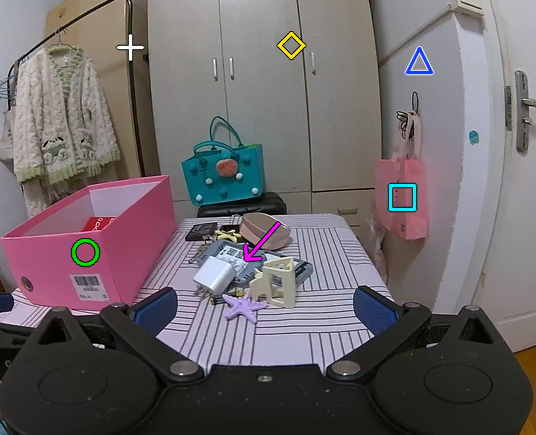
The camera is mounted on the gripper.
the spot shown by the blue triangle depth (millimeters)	710
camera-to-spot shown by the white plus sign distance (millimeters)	819
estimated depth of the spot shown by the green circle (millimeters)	252
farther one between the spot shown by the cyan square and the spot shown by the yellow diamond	spot shown by the yellow diamond
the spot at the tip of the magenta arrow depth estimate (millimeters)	368
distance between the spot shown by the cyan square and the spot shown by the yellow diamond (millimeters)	801
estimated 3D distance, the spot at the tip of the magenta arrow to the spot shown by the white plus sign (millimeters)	996
